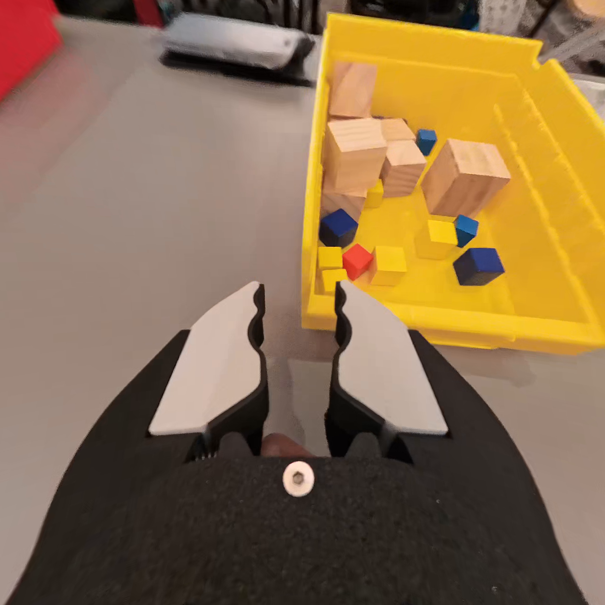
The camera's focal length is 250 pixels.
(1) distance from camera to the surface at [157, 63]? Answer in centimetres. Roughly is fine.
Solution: 38 centimetres.
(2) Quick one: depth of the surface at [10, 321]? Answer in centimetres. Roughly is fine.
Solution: 19 centimetres from the camera.
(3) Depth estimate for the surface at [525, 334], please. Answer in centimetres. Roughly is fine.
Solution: The camera is 17 centimetres from the surface at [525, 334].
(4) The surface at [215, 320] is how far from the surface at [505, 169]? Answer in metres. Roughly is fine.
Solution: My estimate is 0.29 metres.
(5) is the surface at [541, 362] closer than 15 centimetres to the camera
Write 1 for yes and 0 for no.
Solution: 0
